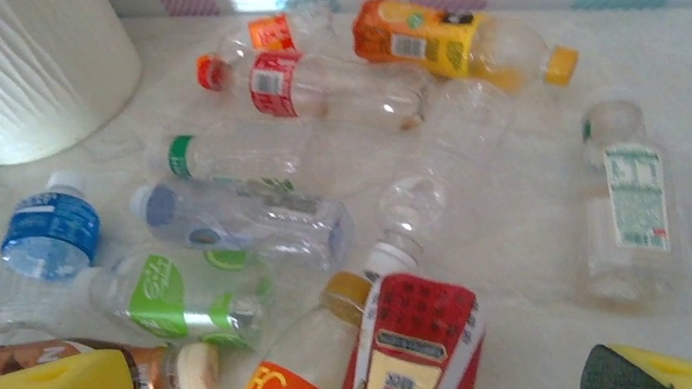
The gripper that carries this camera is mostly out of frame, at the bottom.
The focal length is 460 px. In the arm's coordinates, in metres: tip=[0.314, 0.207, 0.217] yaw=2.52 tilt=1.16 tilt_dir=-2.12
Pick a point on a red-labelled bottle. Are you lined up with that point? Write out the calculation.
Red-labelled bottle: at (275, 84)
Going straight down, the gripper lands: below the picture
Error right in the picture ≈ -0.095 m
Error up in the picture ≈ 0.310 m
Picture right, in the arm's axes = (cos(yaw), sin(yaw)) = (cos(2.52), sin(2.52)) = (-0.813, 0.582)
Picture up, in the arm's axes = (-sin(yaw), cos(yaw)) = (-0.582, -0.813)
Move = error right × picture right + error up × picture up = -0.095 × (-0.813, 0.582) + 0.310 × (-0.582, -0.813) = (-0.103, -0.307) m
Target = tip + move = (0.314, 0.207) + (-0.103, -0.307) = (0.211, -0.100) m
Distance to move = √((-0.103)² + (-0.307)²) = 0.324 m
Lined up (within 0.02 m)? 0.324 ≥ 0.02, so no
